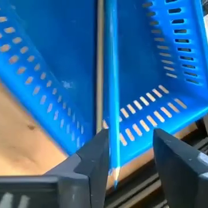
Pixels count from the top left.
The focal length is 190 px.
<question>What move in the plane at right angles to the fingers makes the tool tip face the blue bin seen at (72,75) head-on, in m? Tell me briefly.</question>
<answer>Shift 0.048 m left and 0.023 m up.</answer>
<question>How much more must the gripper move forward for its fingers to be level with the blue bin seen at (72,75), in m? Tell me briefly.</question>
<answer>Around 0.061 m forward.</answer>
